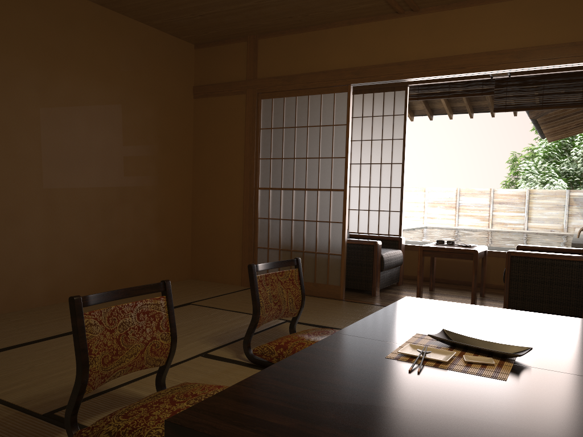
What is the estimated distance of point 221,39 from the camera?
5.13 m

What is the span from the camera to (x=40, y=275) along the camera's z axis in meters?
3.95

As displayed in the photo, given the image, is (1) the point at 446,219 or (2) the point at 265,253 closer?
(2) the point at 265,253

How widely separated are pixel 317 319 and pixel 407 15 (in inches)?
103

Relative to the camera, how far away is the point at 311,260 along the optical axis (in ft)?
25.6

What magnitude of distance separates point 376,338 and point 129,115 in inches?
138

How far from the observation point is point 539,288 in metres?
4.10

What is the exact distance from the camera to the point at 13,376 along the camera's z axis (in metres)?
2.46

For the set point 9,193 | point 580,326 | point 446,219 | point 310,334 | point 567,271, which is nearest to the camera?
point 580,326

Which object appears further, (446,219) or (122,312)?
(446,219)

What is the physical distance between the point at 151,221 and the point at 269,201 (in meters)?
1.17

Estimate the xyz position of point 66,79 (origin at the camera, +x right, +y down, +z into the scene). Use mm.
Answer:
(-1806, -1201, 4059)

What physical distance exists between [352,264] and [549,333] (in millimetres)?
2757

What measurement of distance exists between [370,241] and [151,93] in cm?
254

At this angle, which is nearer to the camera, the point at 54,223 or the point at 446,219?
the point at 54,223

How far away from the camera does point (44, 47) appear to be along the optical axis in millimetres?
3878

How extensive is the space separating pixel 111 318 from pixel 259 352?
97cm

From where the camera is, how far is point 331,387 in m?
1.50

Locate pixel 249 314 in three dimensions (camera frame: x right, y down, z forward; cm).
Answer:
(-33, 67, 391)

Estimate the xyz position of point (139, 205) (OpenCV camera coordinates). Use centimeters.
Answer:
(-144, -22, 480)

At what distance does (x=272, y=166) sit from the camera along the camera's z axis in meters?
8.90

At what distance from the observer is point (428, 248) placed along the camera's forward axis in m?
4.74

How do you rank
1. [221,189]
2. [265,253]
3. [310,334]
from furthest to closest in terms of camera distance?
1. [265,253]
2. [221,189]
3. [310,334]
